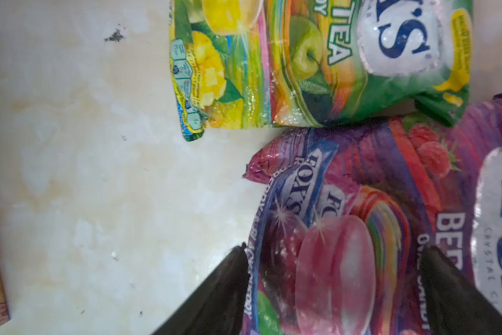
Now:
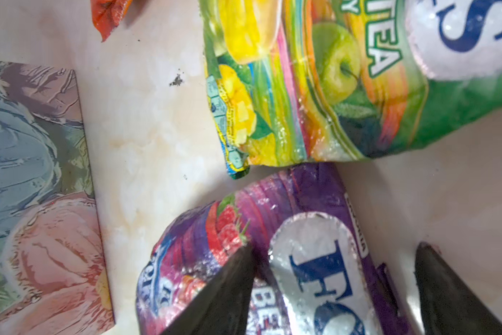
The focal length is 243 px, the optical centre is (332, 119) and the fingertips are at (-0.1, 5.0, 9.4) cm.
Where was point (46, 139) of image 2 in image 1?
out of view
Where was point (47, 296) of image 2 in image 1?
out of view
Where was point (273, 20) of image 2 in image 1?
[255, 4]
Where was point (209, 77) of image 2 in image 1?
[176, 40]
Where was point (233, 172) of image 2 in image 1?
[189, 133]
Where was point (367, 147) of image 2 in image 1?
[321, 117]
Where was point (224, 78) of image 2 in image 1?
[195, 43]
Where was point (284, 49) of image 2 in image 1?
[263, 30]
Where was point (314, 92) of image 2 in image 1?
[285, 69]
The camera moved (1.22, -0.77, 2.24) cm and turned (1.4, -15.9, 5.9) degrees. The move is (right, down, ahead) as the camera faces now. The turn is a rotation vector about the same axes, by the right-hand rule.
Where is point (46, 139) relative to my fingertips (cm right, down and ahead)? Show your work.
In image 1: out of view, so can't triangulate
Depth: about 18.7 cm
Right of the camera = (x - centre x) * depth / focal length = (46 - 332) * 18.7 / 243 = -22.0 cm
Down from the camera = (y - centre y) * depth / focal length = (139 - 119) * 18.7 / 243 = 1.5 cm
From the fingertips = (right, down, depth) - fingertips = (-22.0, 1.5, 18.7) - (-0.1, 5.0, 9.4) = (-21.9, -3.5, 9.3) cm
Is that point where the fingertips would close? no
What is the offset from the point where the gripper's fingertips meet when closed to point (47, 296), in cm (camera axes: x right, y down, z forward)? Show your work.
In image 1: out of view, so can't triangulate
Depth: about 16.2 cm
Right of the camera: about -19.0 cm
Down from the camera: about 11.1 cm
From the fingertips = (right, down, depth) - fingertips = (-19.0, 11.1, 16.2) - (-0.1, 5.0, 9.4) = (-18.9, 6.1, 6.8) cm
Is that point where the fingertips would close? no
